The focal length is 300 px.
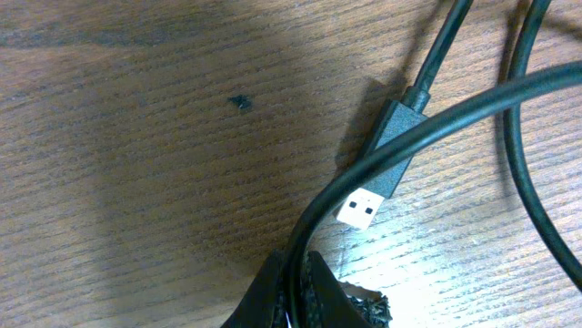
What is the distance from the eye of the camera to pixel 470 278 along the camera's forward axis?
0.103 meters

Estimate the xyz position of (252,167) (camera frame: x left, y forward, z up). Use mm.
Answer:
(13, 92, -1)

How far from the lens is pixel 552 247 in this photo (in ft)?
0.305

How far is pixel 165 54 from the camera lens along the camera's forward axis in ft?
0.281

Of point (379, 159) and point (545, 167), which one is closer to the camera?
point (379, 159)

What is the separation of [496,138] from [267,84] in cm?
7.8

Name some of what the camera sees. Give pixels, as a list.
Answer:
- USB plug (389,176)

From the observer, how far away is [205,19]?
0.281 feet

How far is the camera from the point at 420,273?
3.98 inches

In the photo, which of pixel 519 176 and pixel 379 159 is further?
pixel 519 176

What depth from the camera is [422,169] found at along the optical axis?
0.097m

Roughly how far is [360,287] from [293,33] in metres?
0.085

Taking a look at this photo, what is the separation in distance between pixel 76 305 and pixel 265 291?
69 millimetres

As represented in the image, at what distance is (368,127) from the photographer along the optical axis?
93 mm

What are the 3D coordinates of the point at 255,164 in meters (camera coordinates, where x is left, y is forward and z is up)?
(0.012, 0.092, 0.000)

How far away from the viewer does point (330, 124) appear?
9.2 centimetres

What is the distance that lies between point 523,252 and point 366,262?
58 millimetres
